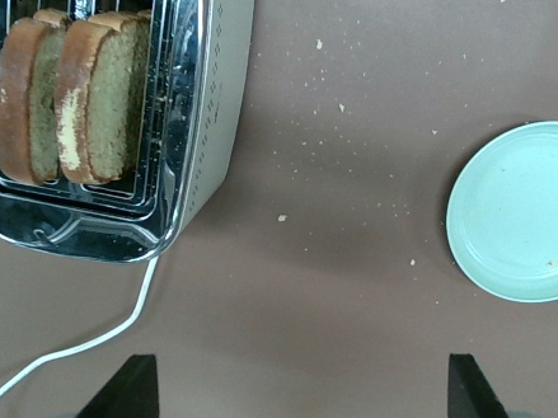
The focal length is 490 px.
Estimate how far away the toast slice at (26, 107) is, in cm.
28.7
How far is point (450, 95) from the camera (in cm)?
49.6
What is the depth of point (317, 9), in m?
0.473
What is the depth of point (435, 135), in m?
0.506
